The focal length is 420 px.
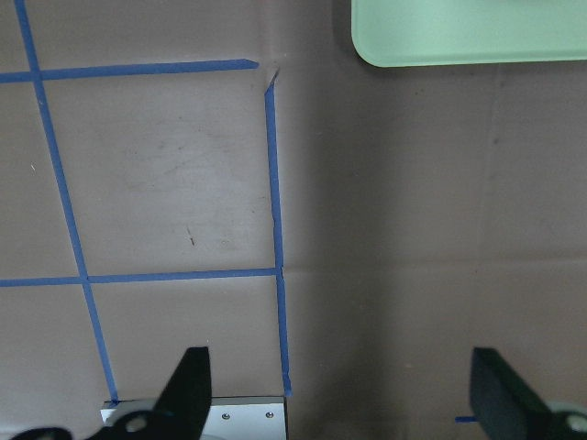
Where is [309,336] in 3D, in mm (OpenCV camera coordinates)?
(15, 148, 533)

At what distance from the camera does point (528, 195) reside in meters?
0.474

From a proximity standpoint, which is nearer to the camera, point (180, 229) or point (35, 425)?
point (180, 229)

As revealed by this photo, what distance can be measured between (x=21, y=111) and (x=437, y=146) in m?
0.439

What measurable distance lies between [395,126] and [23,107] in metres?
0.390

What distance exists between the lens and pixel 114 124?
0.446 metres

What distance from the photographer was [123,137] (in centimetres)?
45.0

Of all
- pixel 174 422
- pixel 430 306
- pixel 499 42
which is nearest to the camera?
pixel 174 422

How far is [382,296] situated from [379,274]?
30 millimetres

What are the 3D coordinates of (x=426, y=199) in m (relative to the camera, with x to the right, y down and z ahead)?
(0.144, -0.022, 0.475)

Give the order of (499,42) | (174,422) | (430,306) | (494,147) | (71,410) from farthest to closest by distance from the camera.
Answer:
(71,410) > (430,306) > (494,147) > (499,42) > (174,422)

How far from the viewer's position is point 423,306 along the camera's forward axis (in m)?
0.520

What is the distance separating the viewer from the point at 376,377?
55.5 centimetres

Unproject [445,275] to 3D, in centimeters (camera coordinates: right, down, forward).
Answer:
(17.6, 6.7, 50.6)

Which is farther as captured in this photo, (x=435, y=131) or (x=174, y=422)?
(x=435, y=131)

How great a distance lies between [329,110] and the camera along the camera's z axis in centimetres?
44.3

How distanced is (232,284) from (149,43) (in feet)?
0.908

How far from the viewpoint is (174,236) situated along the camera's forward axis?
1.598ft

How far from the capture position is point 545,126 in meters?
0.450

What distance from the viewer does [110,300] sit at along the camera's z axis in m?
0.514

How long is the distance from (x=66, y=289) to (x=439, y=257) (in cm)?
44.6

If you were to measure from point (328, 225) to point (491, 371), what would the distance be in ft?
1.174
